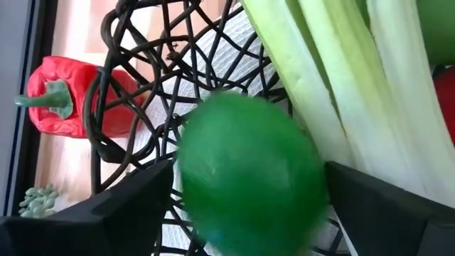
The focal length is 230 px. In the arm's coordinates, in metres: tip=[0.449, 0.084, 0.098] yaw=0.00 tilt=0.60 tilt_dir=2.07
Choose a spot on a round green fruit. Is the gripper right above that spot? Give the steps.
Round green fruit: pixel (248, 148)
Spot straight below the gripper: (250, 170)
Offset right in the image ~ 0.004 m
Offset up in the image ~ 0.008 m
Image right, in the arm's axes = (cos(yaw), sin(yaw)) = (cos(0.00), sin(0.00)) = (1.000, 0.000)
Image up, in the arm's axes = (-sin(yaw), cos(yaw)) = (0.000, 1.000)
Move = offset right * image right + offset up * image up = 0.004 * (1.000, 0.000) + 0.008 * (0.000, 1.000) = (0.004, 0.008) m
Target = tip + move = (0.449, 0.084) + (0.004, 0.008) = (0.453, 0.092) m
Length of the move = sqrt(0.004**2 + 0.008**2) = 0.009 m
Lined up (within 0.02 m)? 0.009 < 0.02, so yes
